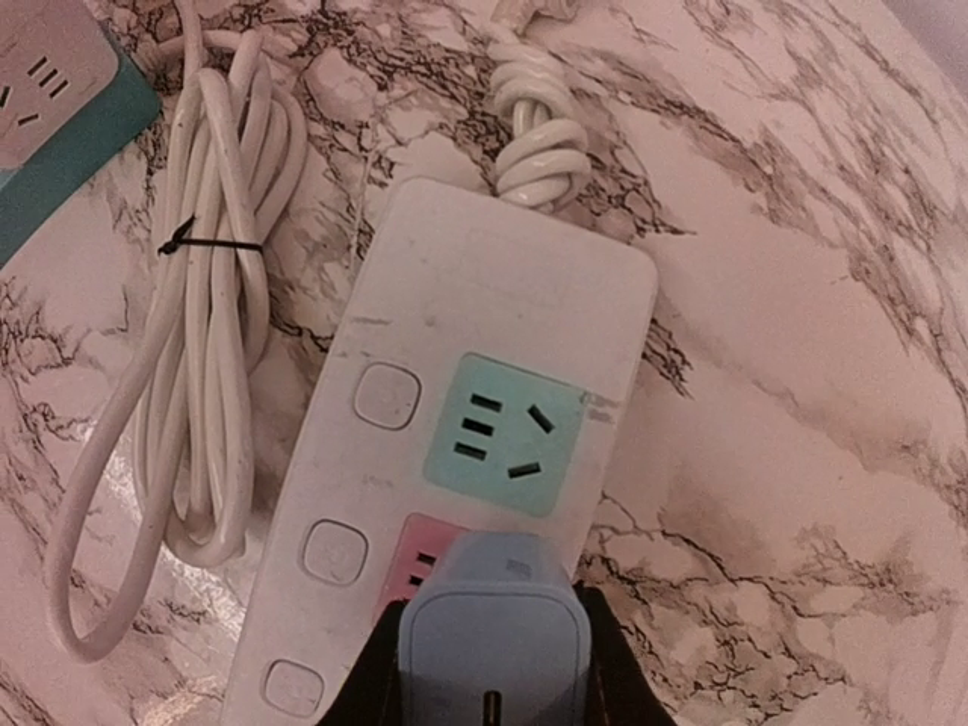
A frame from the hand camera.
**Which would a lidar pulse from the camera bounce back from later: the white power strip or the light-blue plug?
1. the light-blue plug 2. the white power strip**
2

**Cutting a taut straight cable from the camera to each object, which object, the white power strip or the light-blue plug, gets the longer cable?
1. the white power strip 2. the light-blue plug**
1

